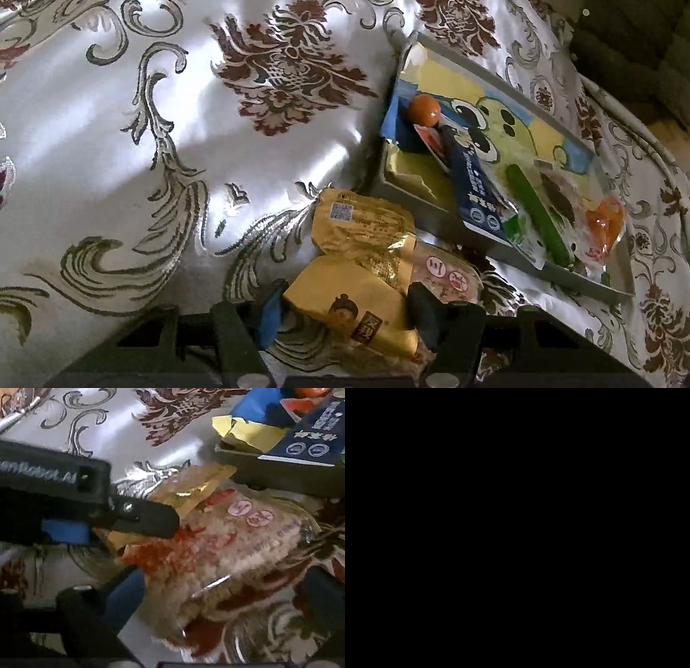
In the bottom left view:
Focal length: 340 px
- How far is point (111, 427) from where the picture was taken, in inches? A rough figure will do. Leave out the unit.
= 14
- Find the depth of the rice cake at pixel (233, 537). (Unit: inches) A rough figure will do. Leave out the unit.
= 7
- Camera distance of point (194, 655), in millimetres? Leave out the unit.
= 161
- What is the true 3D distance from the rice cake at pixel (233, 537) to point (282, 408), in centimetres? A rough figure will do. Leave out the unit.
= 15
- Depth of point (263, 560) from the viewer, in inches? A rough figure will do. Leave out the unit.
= 7
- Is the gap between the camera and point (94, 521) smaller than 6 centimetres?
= No.
